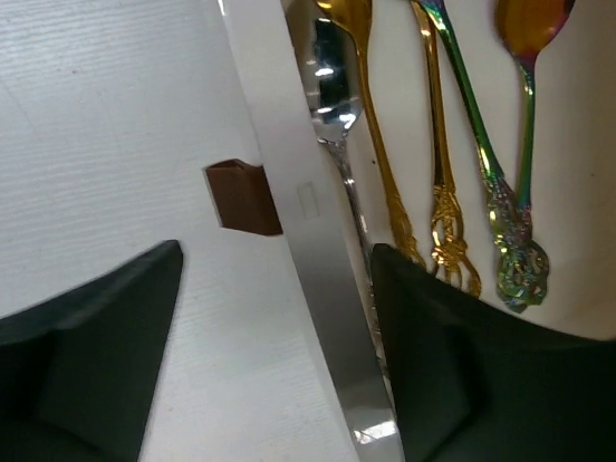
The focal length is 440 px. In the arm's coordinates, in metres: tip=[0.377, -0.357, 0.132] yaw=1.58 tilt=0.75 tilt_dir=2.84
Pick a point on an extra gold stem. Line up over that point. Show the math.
Extra gold stem: at (394, 205)
Where the gripper would land: (233, 199)
Error right in the image ≈ 0.087 m
Error up in the image ≈ -0.003 m
Image right, in the arm's axes = (cos(yaw), sin(yaw)) = (cos(1.58), sin(1.58)) = (-0.009, 1.000)
Image up, in the arm's axes = (-sin(yaw), cos(yaw)) = (-1.000, -0.009)
Move = error right * image right + error up * image up = 0.087 * (-0.009, 1.000) + (-0.003) * (-1.000, -0.009) = (0.002, 0.087) m
Goal = tip + move = (0.377, -0.357) + (0.002, 0.087) = (0.379, -0.270) m
Length of the move = sqrt(0.002^2 + 0.087^2) = 0.087 m
Lined up to begin with (within 0.02 m)? 0.087 >= 0.02, so no
